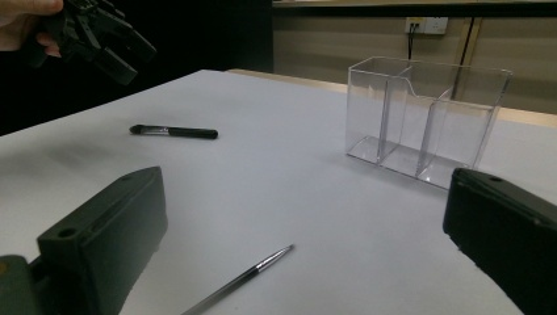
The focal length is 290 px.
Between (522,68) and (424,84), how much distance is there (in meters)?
1.291

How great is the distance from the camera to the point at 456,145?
242 mm

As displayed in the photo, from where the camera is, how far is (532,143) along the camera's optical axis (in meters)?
0.323

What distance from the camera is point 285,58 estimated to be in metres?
1.827

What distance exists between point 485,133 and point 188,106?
1.420 ft

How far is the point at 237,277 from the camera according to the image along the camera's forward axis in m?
0.204

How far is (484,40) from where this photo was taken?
1.216 metres

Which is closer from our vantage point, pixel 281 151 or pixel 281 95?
pixel 281 151

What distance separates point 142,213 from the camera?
0.073 meters

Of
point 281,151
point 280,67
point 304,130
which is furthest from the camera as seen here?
point 280,67

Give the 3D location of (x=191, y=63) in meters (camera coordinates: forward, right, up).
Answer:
(1.068, -0.324, 0.353)

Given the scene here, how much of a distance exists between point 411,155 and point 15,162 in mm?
492

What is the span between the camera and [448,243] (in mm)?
217

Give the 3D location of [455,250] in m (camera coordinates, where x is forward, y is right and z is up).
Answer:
(0.211, 0.133, -0.069)

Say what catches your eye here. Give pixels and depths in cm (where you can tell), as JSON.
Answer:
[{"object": "clear organizer", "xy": [426, 118]}, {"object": "thin brush", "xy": [239, 278], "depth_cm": 20.3}]

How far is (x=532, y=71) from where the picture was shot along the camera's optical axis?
117.6 centimetres

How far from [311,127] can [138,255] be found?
1.131ft

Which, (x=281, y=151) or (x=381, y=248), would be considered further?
(x=281, y=151)
